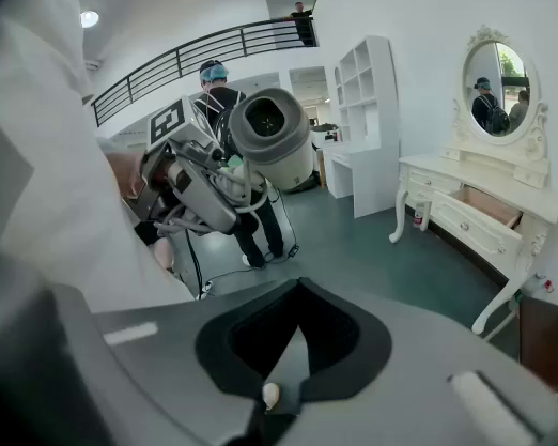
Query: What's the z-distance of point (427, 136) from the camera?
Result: 94 cm
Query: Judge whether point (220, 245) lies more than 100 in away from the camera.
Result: no
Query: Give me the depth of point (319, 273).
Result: 133 cm
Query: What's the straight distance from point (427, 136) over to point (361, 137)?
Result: 112 cm
